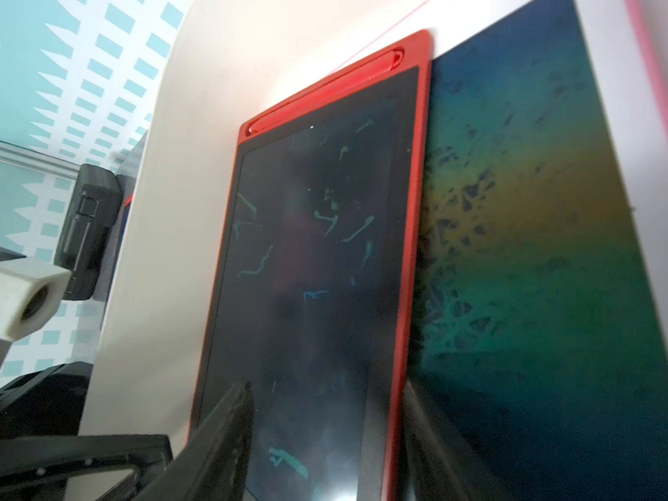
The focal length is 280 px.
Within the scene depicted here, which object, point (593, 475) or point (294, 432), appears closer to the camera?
point (593, 475)

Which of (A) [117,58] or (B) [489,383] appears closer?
(B) [489,383]

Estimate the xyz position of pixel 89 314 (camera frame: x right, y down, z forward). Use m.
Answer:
(-0.499, 0.121, 0.562)

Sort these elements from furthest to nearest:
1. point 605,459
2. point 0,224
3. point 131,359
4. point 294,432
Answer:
point 0,224
point 131,359
point 294,432
point 605,459

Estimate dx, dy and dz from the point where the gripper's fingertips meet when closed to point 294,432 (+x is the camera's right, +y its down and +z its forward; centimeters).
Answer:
(-1.6, 2.3, 2.3)

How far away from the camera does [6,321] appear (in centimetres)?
12.7

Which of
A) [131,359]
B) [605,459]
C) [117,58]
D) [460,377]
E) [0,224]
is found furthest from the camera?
[0,224]

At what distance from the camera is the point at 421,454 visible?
8.1 centimetres

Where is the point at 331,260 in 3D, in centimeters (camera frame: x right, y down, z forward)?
(-0.1, 0.4, 12.3)

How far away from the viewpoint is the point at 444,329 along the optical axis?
97 mm

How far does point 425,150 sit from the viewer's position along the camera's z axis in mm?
107

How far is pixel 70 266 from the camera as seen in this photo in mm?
548

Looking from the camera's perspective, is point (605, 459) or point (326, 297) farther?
point (326, 297)

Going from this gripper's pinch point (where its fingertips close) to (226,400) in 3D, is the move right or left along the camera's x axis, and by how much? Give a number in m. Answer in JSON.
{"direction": "left", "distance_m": 0.030}

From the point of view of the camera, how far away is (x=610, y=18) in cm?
7.9

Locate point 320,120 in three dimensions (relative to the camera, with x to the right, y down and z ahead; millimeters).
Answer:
(-7, -61, 139)

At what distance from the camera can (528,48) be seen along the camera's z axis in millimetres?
91

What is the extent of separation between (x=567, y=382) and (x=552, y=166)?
0.055 metres

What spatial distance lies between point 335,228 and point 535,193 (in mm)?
72

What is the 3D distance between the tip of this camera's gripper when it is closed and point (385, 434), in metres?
0.022

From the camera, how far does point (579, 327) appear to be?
75mm

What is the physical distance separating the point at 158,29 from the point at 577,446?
0.556 m

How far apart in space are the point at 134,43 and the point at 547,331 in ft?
1.887

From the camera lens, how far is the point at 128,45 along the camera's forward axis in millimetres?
409

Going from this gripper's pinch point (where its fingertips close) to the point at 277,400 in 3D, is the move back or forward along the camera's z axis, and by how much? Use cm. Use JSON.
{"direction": "forward", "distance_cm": 2.9}

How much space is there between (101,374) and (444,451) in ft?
0.507

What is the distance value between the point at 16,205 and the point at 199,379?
85.3 centimetres
